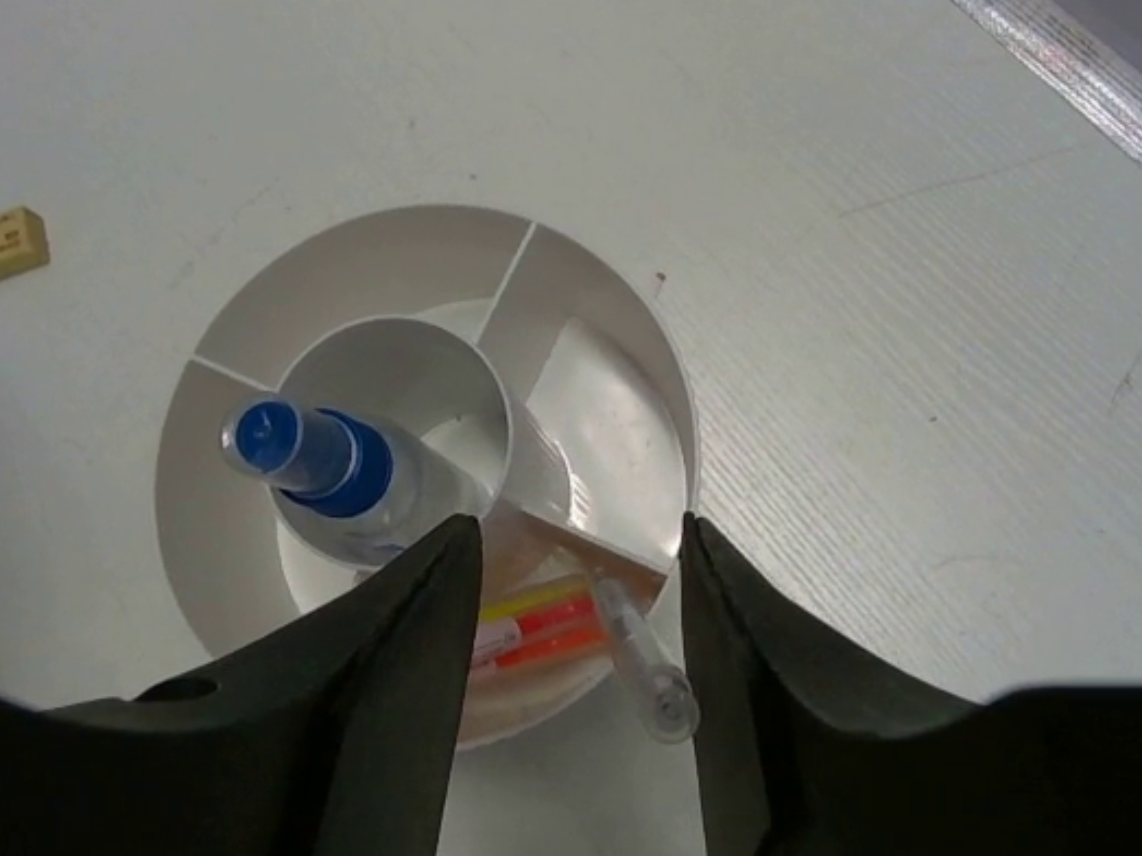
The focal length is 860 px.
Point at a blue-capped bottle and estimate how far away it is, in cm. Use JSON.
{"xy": [367, 474], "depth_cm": 18.6}
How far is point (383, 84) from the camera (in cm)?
36.0
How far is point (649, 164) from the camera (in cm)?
34.2
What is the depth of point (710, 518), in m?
0.310
